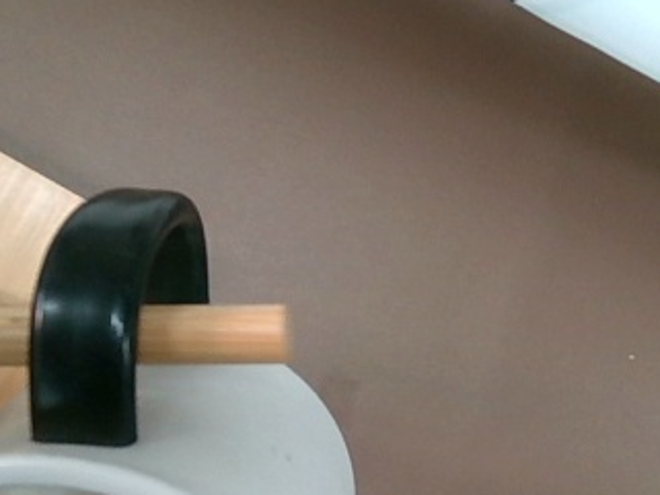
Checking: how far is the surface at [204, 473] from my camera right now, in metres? I'd say 0.123 m.
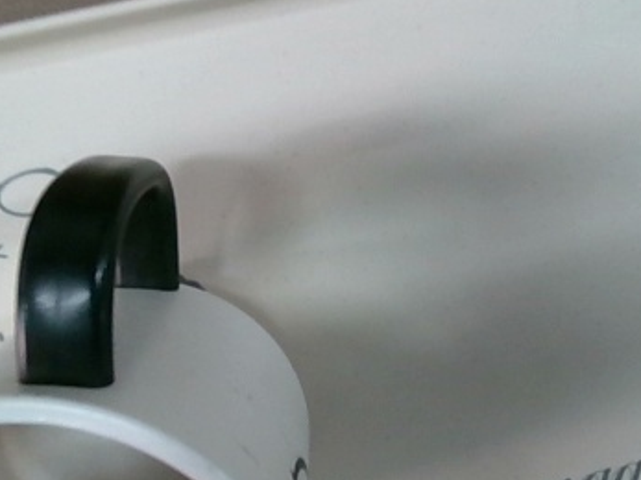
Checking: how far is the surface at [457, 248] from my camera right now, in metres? I'd say 0.205 m.
